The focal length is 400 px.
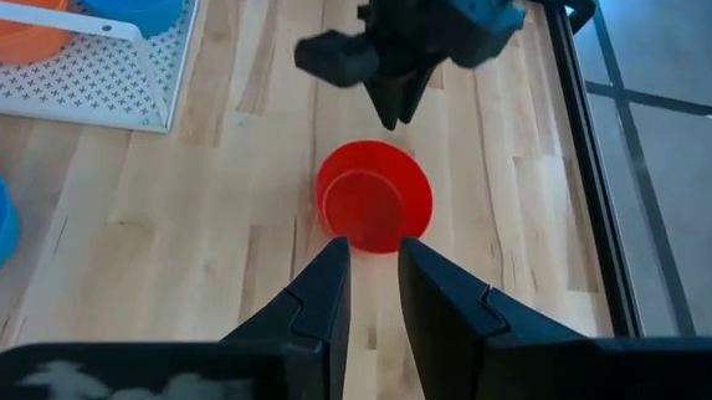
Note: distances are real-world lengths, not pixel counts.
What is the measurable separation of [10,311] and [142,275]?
0.335 ft

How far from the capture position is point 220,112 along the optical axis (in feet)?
1.44

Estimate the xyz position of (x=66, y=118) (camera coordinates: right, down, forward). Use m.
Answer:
(-0.289, -0.081, 0.390)

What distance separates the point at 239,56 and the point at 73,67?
0.17 metres

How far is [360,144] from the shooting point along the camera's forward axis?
0.42 metres

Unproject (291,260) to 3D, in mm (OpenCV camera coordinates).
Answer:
(-64, 59, 400)

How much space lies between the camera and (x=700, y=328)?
62.13 inches

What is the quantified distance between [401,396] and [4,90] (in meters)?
0.49

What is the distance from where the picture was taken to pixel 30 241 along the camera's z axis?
34.7cm

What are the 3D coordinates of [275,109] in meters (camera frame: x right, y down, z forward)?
(-0.092, -0.103, 0.456)

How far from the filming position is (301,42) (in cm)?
27.6

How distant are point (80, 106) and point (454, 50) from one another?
14.56 inches

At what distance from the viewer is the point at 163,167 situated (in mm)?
401

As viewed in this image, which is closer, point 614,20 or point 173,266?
point 173,266

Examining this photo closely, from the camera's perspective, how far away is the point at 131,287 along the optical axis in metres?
0.35

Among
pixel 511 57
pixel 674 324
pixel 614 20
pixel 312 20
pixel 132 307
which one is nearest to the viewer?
pixel 132 307

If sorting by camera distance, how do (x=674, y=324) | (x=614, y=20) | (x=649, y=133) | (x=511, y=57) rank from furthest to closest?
(x=614, y=20)
(x=649, y=133)
(x=674, y=324)
(x=511, y=57)

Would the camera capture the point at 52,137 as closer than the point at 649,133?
Yes

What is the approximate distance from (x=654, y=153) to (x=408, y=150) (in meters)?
1.92

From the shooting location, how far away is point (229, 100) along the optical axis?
44.7 centimetres

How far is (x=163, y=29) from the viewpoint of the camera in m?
0.45

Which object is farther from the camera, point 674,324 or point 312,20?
point 674,324

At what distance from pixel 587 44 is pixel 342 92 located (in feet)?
6.82
